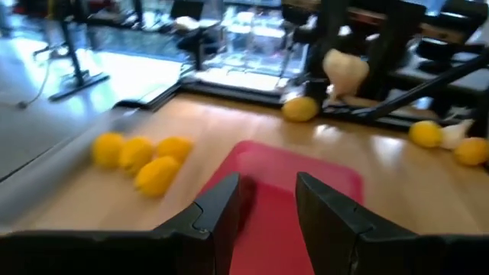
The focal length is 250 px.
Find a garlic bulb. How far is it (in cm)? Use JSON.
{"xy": [454, 132], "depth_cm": 52.7}
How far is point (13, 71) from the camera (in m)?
2.754
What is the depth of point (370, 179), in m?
0.435
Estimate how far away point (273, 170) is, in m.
0.388
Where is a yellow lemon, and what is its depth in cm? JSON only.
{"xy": [157, 174], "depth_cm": 35.4}
